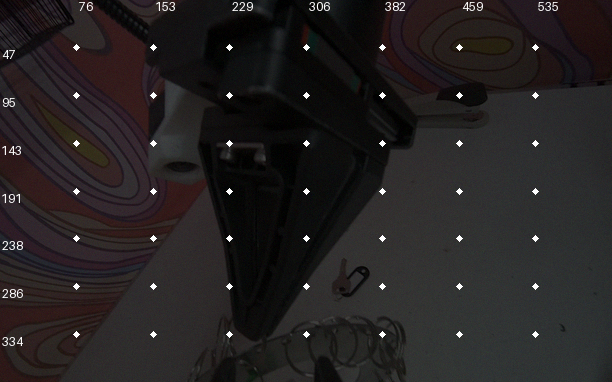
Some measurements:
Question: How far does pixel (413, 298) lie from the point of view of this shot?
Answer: Approximately 35.9 centimeters.

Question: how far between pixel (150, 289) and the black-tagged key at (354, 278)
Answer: Approximately 38.9 centimeters.

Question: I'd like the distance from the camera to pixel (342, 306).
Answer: Approximately 37.9 centimeters.

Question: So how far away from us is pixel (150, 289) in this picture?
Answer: Approximately 51.6 centimeters.

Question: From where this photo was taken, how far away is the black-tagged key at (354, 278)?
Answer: Approximately 40.0 centimeters.

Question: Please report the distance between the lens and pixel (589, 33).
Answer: Approximately 51.3 centimeters.

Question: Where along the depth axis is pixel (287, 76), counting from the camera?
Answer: Approximately 7.1 centimeters.

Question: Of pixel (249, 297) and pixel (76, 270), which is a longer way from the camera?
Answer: Pixel (76, 270).

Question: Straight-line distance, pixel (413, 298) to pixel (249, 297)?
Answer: Approximately 29.8 centimeters.

